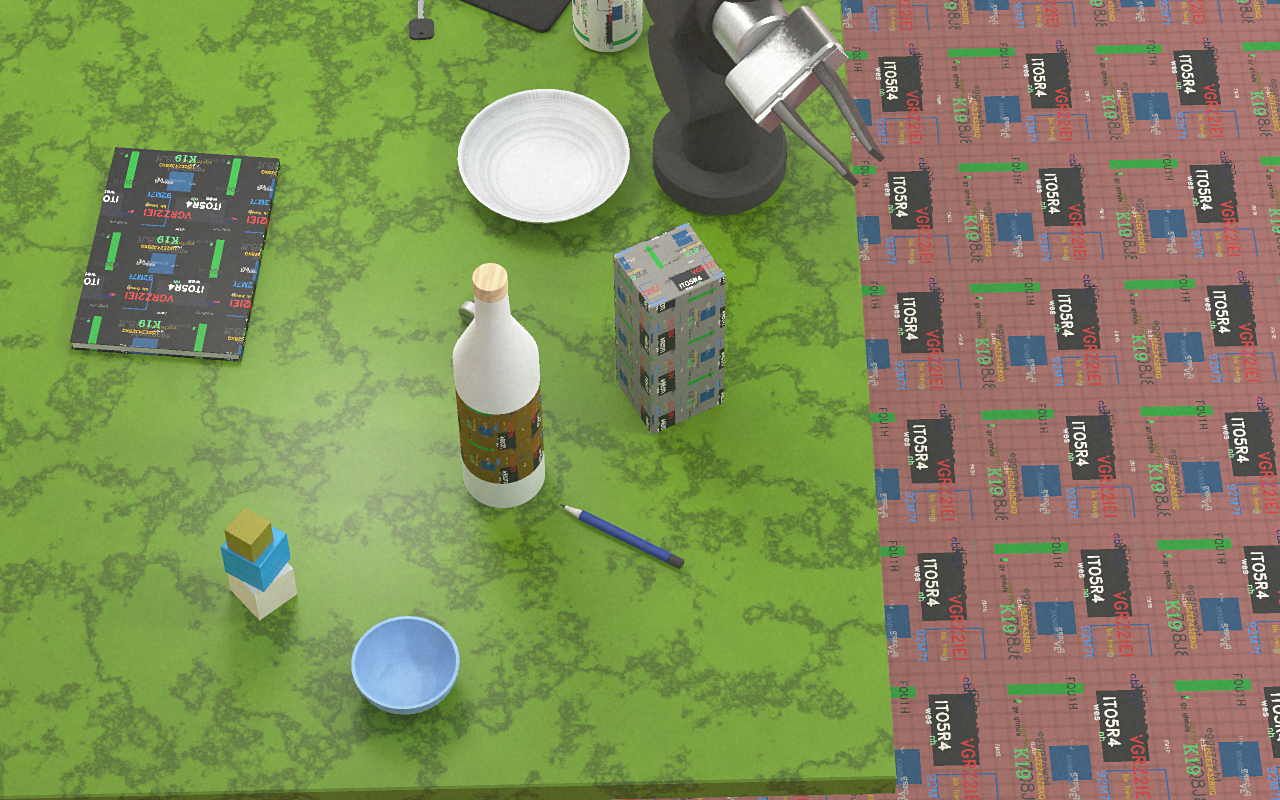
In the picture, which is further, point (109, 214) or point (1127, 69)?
point (1127, 69)

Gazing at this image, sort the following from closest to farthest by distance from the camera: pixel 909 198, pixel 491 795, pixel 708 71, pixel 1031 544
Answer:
pixel 491 795 < pixel 708 71 < pixel 1031 544 < pixel 909 198

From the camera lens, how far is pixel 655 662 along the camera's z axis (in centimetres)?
314.9

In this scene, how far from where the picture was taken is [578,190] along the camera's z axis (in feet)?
11.34

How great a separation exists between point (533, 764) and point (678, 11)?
68.9 cm

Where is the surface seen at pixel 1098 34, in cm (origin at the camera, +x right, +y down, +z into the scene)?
(60.5, -48.2, 465.2)

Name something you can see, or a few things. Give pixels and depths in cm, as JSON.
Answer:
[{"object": "bottle", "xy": [498, 399], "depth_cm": 310.4}, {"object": "box", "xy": [669, 327], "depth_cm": 316.8}]

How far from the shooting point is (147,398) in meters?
3.32

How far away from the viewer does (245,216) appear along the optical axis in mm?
3430

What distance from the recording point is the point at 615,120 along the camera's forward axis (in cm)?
346.7

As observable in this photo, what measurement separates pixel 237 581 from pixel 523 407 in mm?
303

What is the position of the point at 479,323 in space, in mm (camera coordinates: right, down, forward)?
(-139, -66, 3058)

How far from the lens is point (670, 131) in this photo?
3457 mm

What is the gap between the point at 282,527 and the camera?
3.23 meters

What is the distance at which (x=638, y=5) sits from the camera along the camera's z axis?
352.7 cm

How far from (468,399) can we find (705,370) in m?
0.25

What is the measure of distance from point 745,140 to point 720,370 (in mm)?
262

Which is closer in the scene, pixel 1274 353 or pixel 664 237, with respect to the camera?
pixel 664 237
